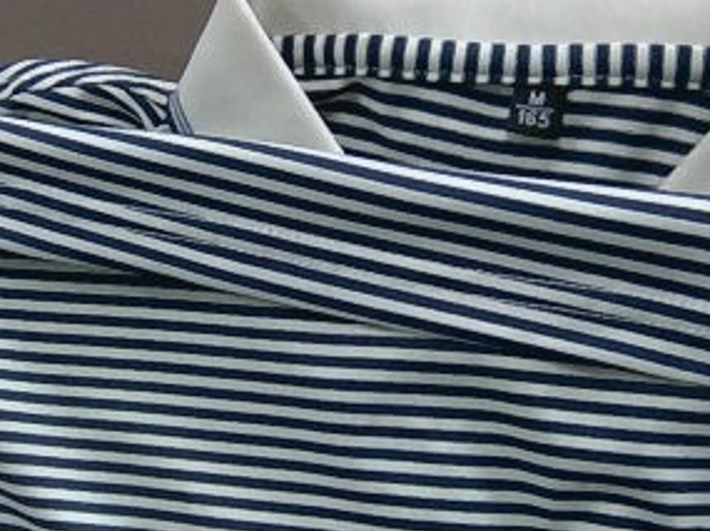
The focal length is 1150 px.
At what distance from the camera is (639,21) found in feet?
1.017

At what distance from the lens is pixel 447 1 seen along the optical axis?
1.044 feet

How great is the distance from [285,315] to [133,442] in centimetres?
5.9

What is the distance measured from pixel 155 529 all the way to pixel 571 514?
11.7cm

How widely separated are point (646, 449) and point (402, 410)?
6.5cm

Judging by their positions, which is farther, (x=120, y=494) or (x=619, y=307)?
(x=120, y=494)

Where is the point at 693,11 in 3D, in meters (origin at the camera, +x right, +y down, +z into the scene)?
(0.087, -0.065, 0.307)

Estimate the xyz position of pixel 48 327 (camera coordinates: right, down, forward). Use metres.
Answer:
(-0.090, 0.018, 0.337)

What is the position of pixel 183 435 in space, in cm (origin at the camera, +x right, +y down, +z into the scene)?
(-4.9, 4.9, 32.7)

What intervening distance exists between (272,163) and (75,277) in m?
0.071

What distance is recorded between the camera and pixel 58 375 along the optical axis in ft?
1.100

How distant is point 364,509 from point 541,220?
0.092m

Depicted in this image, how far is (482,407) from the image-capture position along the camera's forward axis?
12.14 inches

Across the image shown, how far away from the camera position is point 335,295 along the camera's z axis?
31.4cm

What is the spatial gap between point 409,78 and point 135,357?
111 mm

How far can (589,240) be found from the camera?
0.980 ft

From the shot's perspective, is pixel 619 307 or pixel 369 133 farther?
pixel 369 133

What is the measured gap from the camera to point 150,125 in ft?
1.078

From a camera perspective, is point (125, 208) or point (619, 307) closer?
point (619, 307)

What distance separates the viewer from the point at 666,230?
0.294m

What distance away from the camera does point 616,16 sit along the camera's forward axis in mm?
311
